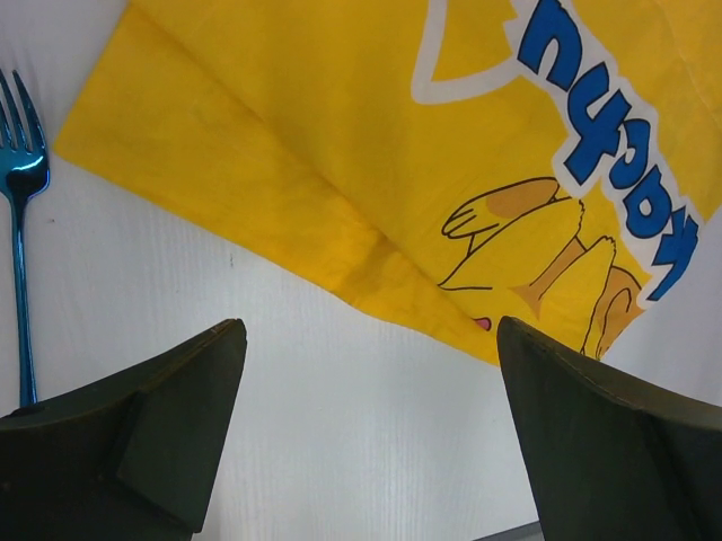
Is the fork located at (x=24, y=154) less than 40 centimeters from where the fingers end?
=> Yes
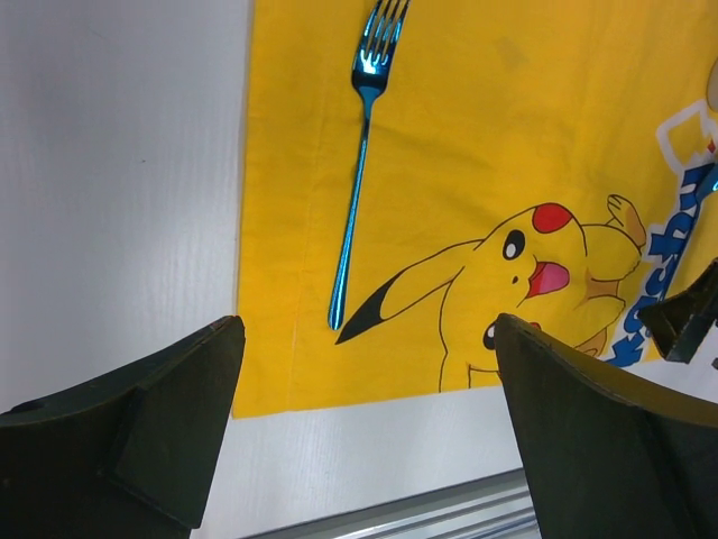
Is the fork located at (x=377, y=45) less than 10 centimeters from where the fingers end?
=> No
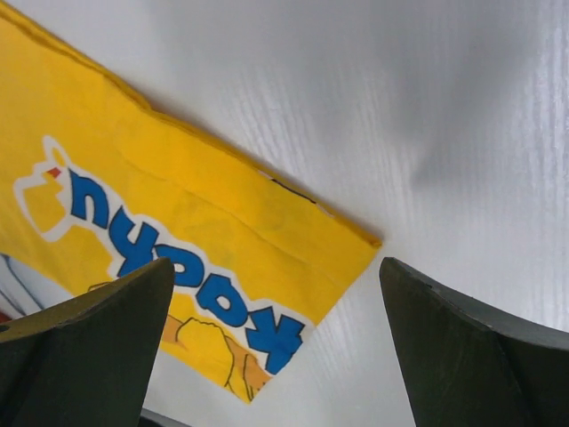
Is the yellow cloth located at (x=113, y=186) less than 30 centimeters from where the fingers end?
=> Yes
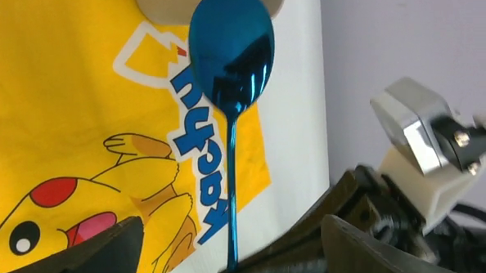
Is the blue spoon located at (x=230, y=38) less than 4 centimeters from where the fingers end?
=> No
